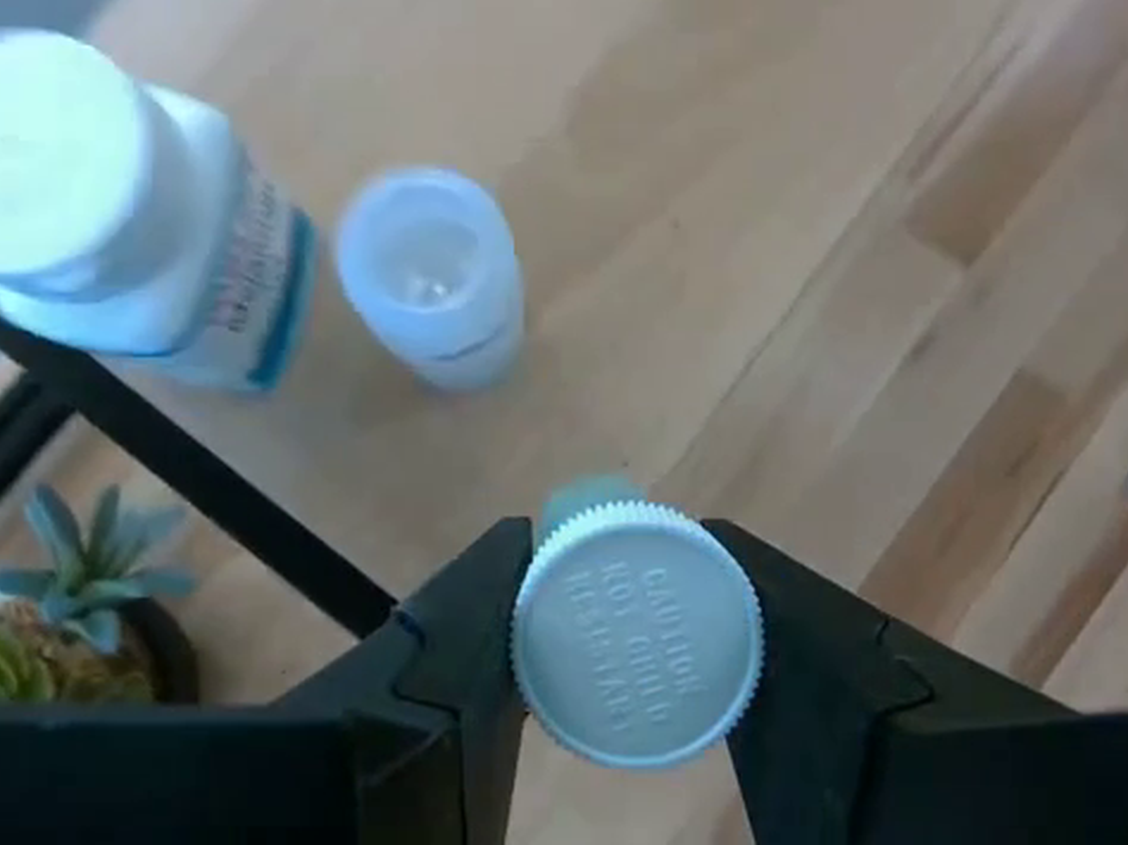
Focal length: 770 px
> Not the length, the width: how wide is the small white-capped bottle seen at (634, 636)? Round it.
1 inch
> What distance is the small white-capped bottle seen at (634, 636) from the camera at? Round it.
3 inches
